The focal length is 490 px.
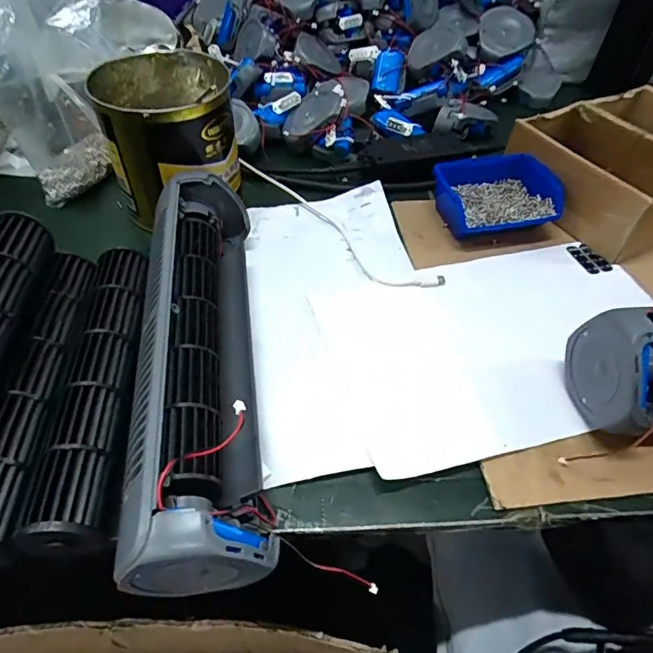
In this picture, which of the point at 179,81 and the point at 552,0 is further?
the point at 552,0

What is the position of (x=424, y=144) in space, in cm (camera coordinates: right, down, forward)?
(10.8, -20.1, 53.8)

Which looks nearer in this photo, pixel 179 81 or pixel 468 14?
pixel 179 81

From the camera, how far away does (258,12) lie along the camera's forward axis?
26.35 inches

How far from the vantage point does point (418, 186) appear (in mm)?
536

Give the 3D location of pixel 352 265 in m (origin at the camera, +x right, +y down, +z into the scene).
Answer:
(0.024, -0.058, 0.463)

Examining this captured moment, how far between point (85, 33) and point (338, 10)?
13.83 inches

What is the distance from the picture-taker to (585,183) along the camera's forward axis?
456 mm

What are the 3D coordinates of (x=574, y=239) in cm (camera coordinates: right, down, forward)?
(24.7, -8.7, 48.4)

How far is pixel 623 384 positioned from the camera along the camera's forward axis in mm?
306

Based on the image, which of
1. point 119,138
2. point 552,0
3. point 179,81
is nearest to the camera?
point 119,138

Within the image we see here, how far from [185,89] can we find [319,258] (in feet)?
0.709

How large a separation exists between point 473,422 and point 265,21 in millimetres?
587

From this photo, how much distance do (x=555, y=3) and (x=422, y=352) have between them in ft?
1.852

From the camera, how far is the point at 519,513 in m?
0.309

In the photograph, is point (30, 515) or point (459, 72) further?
point (459, 72)

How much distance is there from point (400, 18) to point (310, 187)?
0.351 meters

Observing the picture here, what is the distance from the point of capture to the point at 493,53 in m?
0.675

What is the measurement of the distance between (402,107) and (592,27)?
353 millimetres

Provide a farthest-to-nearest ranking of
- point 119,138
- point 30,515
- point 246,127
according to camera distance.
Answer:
point 246,127, point 119,138, point 30,515

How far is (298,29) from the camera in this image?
0.669 metres

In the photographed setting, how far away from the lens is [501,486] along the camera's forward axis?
0.314 m

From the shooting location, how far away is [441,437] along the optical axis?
50.3cm
